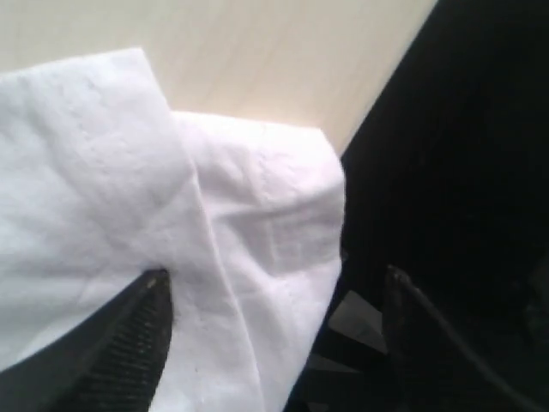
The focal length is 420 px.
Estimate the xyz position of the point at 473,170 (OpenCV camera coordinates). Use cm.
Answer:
(6.8, -0.6, 14.4)

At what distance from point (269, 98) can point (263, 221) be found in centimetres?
3.6

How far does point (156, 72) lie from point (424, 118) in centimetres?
8.3

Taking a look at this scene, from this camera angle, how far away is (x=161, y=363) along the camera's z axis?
0.110 metres

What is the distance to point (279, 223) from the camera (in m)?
0.126

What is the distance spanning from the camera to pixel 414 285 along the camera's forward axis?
0.337 feet

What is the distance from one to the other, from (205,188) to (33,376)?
6.2 centimetres

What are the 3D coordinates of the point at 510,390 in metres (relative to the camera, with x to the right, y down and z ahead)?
(0.035, 0.030, 0.062)

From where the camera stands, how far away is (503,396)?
62 millimetres

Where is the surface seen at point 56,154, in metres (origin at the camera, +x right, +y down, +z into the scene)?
(-0.054, -0.008, 0.107)

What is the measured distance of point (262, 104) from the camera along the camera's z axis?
0.392ft

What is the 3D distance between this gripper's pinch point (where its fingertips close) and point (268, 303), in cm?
1.1

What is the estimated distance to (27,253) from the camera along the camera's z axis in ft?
0.350

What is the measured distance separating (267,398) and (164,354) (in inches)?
1.74

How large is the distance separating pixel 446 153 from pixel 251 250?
0.072m

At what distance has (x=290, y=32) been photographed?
0.114m

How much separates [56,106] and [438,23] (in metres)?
0.108

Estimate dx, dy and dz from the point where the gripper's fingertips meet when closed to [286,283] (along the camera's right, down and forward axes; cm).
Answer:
(0.3, -0.1, 1.3)

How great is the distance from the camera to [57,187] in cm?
10.8

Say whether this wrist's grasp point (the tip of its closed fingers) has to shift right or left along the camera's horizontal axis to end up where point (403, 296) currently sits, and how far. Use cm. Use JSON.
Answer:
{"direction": "right", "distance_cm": 3.0}

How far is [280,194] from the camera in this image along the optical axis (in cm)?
12.0
